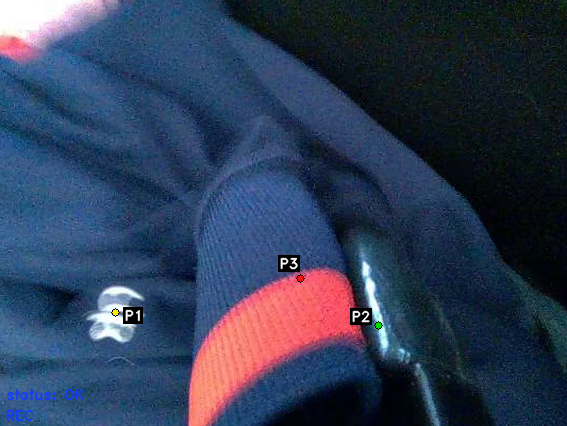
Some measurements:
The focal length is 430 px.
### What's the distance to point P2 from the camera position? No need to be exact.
I'd estimate 6 cm.

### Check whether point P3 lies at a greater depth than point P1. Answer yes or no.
No.

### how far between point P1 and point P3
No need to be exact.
That's roughly 6 cm.

